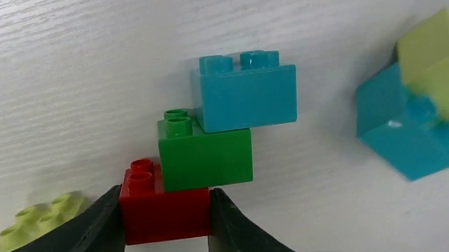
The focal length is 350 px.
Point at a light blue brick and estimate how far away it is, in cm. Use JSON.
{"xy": [251, 93], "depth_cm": 11.0}
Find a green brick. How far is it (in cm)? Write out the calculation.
Position in the image: (198, 159)
Opposite edges: (159, 152), (250, 141)
Size in the image = sqrt((250 - 159)^2 + (152 - 141)^2) = 92 px
Actual size ≈ 3.1 cm
Depth = focal length * actual size / size in the image = 350 * 3.1 / 92 = 11.8 cm
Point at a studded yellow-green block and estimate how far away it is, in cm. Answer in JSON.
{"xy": [37, 220], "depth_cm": 13.7}
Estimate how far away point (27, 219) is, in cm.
13.5
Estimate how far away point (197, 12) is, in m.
0.133
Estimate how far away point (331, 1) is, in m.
0.135
